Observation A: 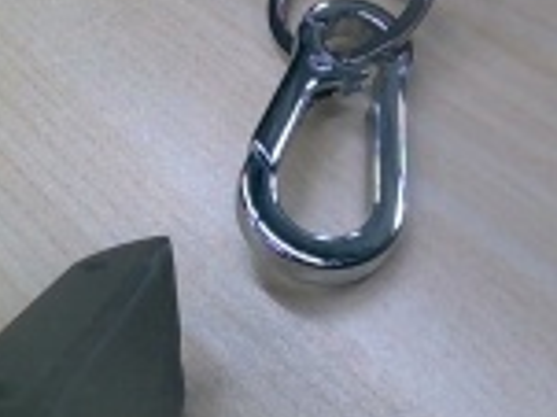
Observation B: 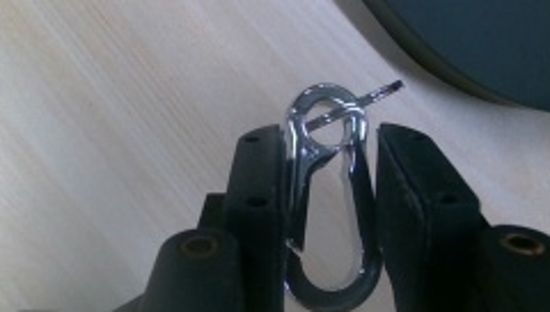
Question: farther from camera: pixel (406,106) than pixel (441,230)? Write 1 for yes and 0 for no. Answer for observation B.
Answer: 1

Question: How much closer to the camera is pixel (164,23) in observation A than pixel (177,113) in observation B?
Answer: 39 mm

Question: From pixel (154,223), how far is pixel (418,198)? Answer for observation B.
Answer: about 128 mm

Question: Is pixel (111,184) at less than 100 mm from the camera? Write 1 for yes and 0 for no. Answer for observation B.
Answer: 0

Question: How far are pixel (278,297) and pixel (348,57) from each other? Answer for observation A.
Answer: about 40 mm

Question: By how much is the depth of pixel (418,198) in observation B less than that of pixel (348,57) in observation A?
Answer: 45 mm

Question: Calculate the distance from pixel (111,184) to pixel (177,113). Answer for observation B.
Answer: about 37 mm

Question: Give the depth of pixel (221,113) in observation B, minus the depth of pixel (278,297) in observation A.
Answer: 68 mm

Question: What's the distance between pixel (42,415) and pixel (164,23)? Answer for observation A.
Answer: about 92 mm

